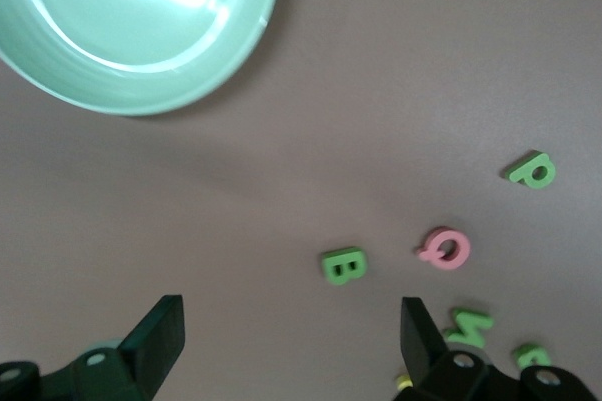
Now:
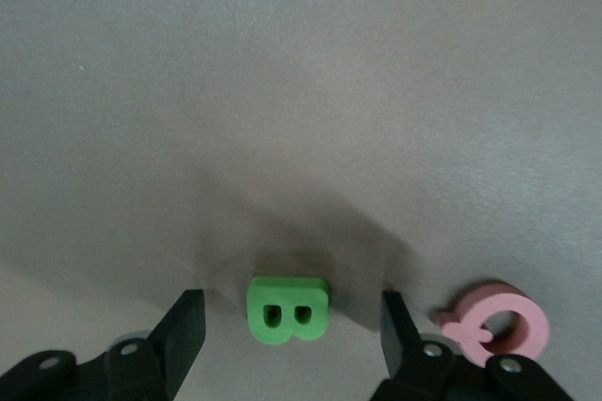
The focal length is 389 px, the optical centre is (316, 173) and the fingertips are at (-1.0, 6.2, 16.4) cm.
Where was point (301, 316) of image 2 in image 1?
[352, 266]
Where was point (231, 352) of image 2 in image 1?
[319, 295]
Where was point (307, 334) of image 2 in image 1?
[356, 275]
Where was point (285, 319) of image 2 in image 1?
[344, 270]
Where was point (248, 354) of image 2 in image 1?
[329, 292]
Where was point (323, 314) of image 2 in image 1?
[363, 263]
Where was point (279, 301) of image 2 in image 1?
[339, 262]
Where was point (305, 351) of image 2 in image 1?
[357, 283]
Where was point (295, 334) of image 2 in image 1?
[350, 276]
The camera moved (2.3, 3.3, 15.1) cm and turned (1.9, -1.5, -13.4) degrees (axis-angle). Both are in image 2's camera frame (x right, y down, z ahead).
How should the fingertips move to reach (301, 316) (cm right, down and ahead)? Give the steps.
In image 1: (352, 266)
Lens distortion: small
Corrected for the turn = (352, 266) rotated by (-1.9, 1.5, 13.4) degrees = (338, 287)
Disparity in x = 338 - 301 = 37 px
Pixels from centre = 338 - 316 = 22 px
Depth = (focal length · move right - pixels from centre · move ahead) / disparity = (389 · 2.3 - 22 · 15.1) / 37 = (894.7 - 332.2) / 37 = 562.5 / 37 = 15.2 cm
Right of the camera = (x - centre x) · depth / focal length = (301 - 316) · 15.2 / 389 = -0.6 cm
Down from the camera = (y - centre y) · depth / focal length = (316 - 173) · 15.2 / 389 = 5.6 cm
Offset = (right, down, depth) - fingertips = (-0.6, 5.6, 15.2) - (-1.0, 6.2, 16.4) = (0.4, -0.6, -1.2) cm
Between the fingers? yes
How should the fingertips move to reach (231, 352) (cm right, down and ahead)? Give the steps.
In image 1: (319, 295)
Lens distortion: small
Corrected for the turn = (319, 295) rotated by (-1.9, 1.5, 13.4) degrees = (299, 308)
Disparity in x = 299 - 231 = 68 px
Pixels from centre = 299 - 316 = -17 px
Depth = (focal length · move right - pixels from centre · move ahead) / disparity = (389 · 2.3 - (-17) · 15.1) / 68 = (894.7 - (-256.7)) / 68 = 1151.4 / 68 = 16.9 cm
Right of the camera = (x - centre x) · depth / focal length = (231 - 316) · 16.9 / 389 = -3.7 cm
Down from the camera = (y - centre y) · depth / focal length = (352 - 173) · 16.9 / 389 = 7.8 cm
Offset = (right, down, depth) - fingertips = (-3.7, 7.8, 16.9) - (-1.0, 6.2, 16.4) = (-2.7, 1.6, 0.5) cm
Between the fingers? maybe
